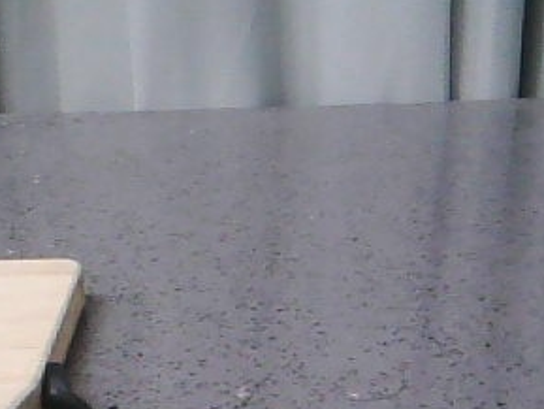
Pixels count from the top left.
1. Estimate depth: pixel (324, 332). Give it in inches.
Depth: 13.8 inches.
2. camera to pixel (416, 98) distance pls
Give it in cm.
Estimated at 69.2 centimeters.
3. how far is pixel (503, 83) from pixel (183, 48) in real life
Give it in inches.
Looks like 9.2 inches.
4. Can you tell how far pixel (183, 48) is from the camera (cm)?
I'd say 67.9 centimeters.
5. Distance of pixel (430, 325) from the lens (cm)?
Pixel (430, 325) sits about 35.7 centimeters away.
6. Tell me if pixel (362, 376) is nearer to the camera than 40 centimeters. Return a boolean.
true
